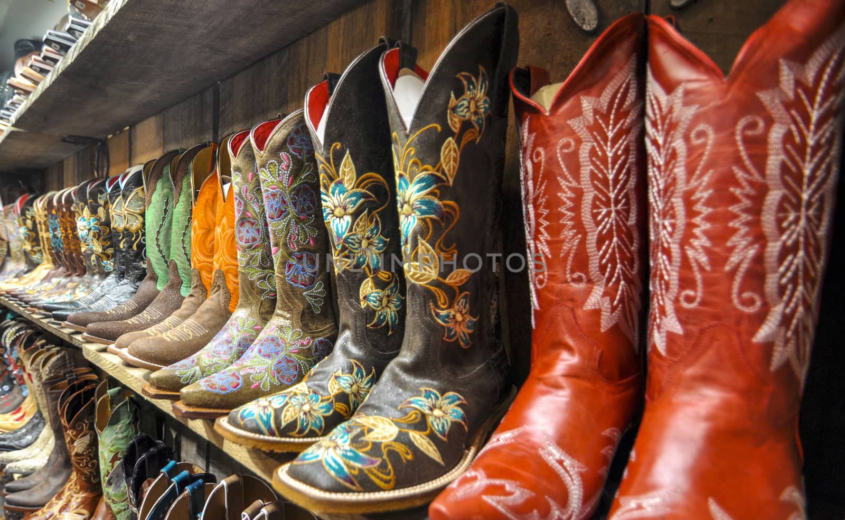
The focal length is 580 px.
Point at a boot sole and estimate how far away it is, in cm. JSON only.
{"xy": [391, 495], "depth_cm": 44.7}
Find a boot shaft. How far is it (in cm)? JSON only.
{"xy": [587, 205], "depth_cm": 48.0}
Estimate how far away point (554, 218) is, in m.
0.497
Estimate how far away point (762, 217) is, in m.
0.381
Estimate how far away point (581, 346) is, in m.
0.487
